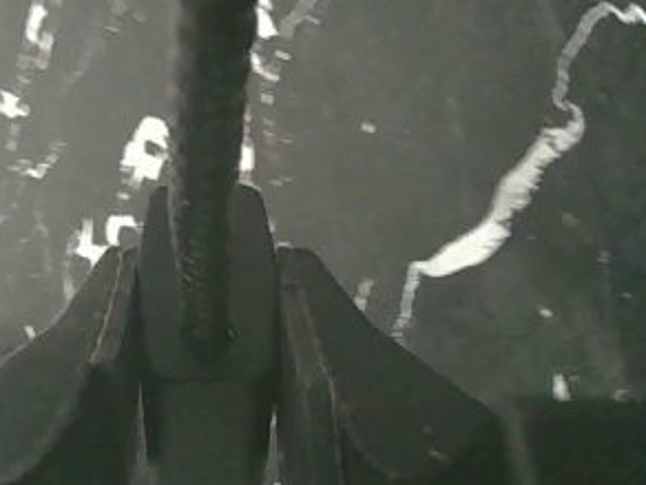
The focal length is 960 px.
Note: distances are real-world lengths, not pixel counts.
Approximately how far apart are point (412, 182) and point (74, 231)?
0.16 meters

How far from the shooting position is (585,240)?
0.555 feet

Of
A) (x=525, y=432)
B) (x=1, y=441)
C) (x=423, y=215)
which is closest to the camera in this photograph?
(x=525, y=432)

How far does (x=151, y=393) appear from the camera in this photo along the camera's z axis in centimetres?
11.6

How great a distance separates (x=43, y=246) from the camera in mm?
344

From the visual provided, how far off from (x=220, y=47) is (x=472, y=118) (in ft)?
0.37

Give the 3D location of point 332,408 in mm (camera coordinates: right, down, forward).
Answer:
(1, 14, 86)

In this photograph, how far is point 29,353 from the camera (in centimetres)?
9.7

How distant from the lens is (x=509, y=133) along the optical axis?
17.8cm

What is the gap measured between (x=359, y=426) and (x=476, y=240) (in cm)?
11.1

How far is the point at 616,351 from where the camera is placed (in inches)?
6.56

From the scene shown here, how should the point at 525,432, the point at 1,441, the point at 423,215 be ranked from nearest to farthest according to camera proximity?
the point at 525,432, the point at 1,441, the point at 423,215

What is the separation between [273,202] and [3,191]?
0.586 feet

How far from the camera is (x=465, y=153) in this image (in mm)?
187

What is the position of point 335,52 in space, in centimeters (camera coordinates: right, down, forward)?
(0.2, -4.3, 21.3)

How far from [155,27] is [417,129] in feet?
0.35

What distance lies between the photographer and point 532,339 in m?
0.18

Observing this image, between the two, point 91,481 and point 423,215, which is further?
point 423,215

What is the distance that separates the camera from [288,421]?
121 millimetres

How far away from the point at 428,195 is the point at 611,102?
0.147ft

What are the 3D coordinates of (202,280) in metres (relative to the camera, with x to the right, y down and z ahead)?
(-0.013, 0.004, 0.105)

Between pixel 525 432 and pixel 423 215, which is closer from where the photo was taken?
pixel 525 432
